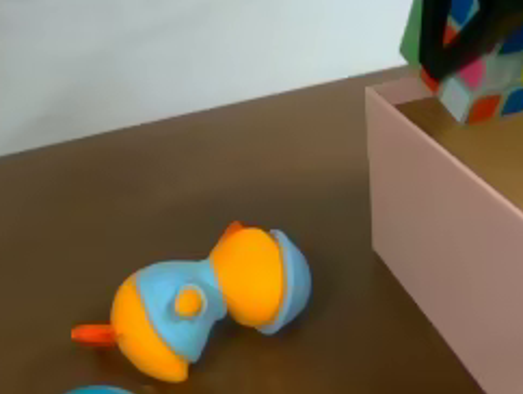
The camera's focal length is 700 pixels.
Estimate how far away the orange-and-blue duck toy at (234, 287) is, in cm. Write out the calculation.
Actual span ~ 10.0 cm
Opposite edges: (118, 346), (299, 254)
Span in the image = sqrt((299 - 118)**2 + (346 - 254)**2) = 203 px
Distance = focal length * actual span / span in the image = 700 * 10.0 / 203 = 34.5 cm
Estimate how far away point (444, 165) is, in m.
0.301
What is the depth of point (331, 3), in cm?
61.4
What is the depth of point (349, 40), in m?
0.633
